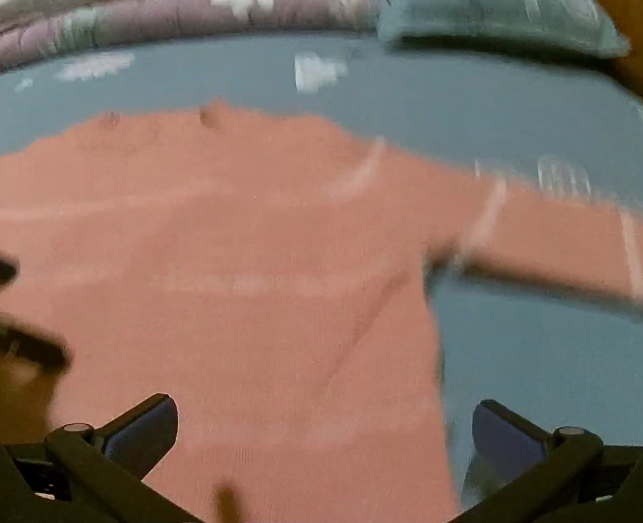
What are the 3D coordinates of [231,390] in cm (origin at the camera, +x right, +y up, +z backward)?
(-4.1, -5.8, -20.1)

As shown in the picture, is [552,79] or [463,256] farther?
[552,79]

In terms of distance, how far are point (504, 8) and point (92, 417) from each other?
759mm

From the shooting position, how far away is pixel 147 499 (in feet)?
0.21

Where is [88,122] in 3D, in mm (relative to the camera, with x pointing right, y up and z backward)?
(-250, 154, -439)

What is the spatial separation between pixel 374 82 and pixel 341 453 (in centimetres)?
47.4

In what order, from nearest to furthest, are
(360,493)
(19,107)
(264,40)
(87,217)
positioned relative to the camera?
(360,493) < (87,217) < (19,107) < (264,40)

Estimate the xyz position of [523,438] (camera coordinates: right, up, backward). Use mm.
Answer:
(47, -40, -94)

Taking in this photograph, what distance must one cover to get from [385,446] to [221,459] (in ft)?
0.22

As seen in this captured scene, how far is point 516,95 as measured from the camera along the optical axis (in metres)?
0.54

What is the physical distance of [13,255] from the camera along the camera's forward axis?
27.8 cm

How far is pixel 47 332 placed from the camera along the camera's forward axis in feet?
0.73

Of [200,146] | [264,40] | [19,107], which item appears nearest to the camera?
[200,146]

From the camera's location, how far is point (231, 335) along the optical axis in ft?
0.74

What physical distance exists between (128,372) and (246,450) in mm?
73

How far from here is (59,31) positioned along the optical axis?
2.420 feet

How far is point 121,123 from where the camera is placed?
1.417 ft

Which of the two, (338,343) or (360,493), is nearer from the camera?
(360,493)

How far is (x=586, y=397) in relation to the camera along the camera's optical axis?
0.20 meters

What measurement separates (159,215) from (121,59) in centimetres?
55.4

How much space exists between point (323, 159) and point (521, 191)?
160mm

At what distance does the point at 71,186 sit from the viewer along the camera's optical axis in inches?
13.71
